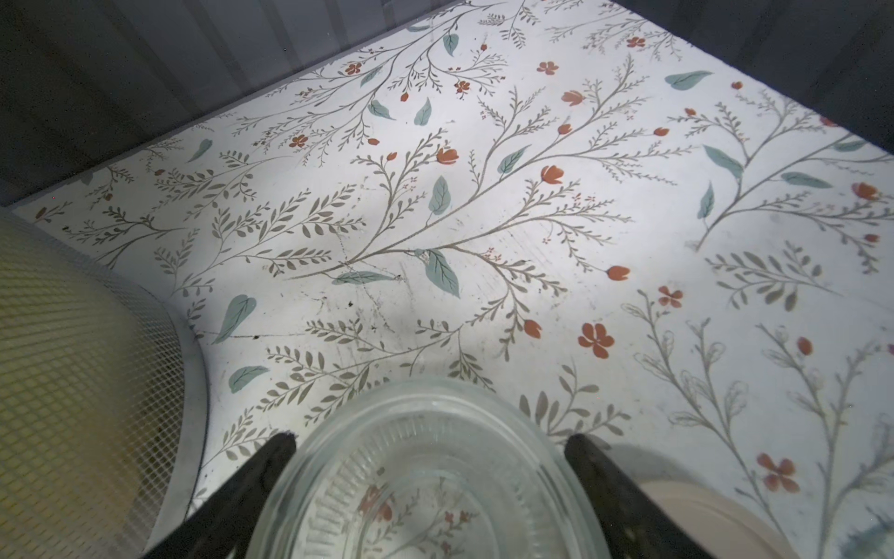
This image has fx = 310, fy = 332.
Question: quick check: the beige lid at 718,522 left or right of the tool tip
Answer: right

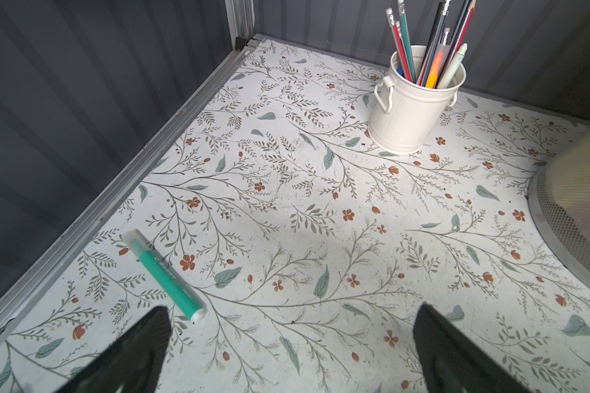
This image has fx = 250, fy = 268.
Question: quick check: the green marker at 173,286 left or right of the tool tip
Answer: left

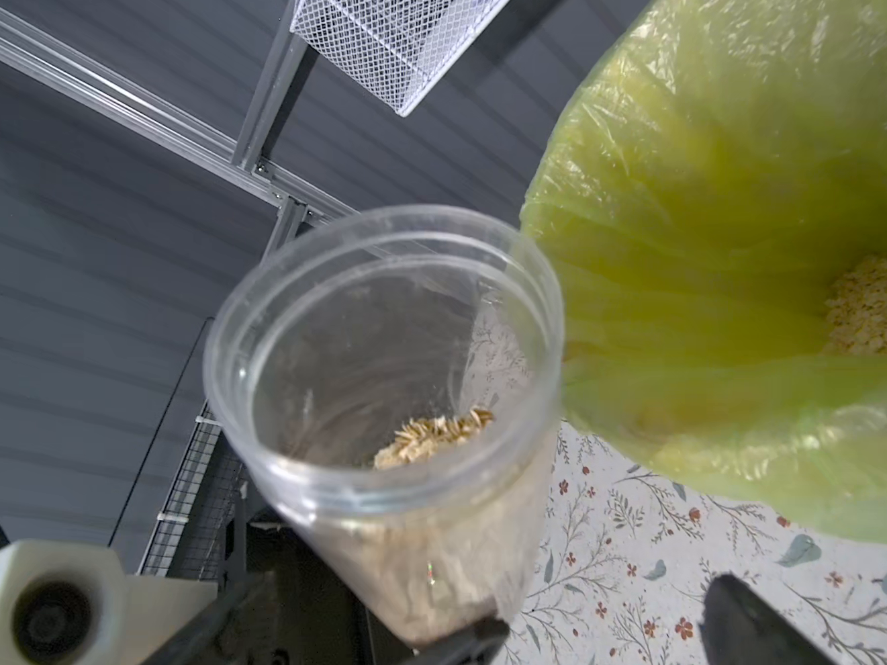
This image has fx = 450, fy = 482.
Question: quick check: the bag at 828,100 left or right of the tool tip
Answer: right

